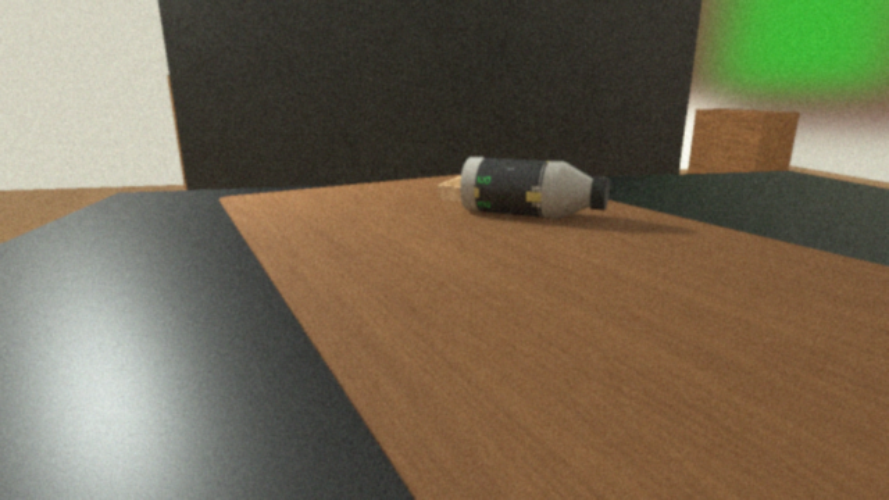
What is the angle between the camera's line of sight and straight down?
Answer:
73 deg
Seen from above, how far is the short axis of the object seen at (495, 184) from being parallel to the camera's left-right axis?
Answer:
65 deg
